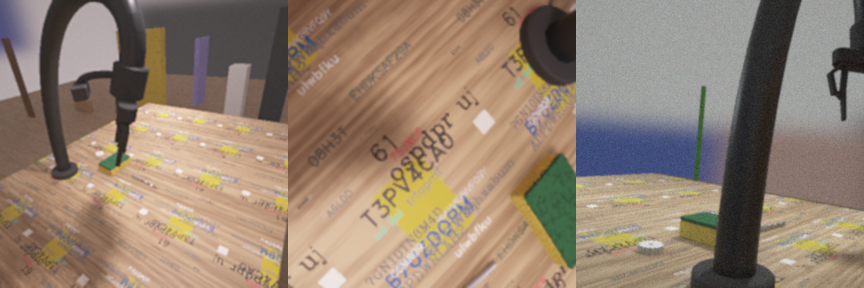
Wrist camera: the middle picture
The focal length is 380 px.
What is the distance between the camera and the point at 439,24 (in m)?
0.373

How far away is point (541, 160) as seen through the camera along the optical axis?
0.393 meters

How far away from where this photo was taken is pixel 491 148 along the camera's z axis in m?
0.378

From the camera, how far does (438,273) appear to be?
347 millimetres

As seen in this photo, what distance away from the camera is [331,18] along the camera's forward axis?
1.103ft

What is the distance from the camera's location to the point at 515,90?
395 mm

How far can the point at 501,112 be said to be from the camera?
38.6cm
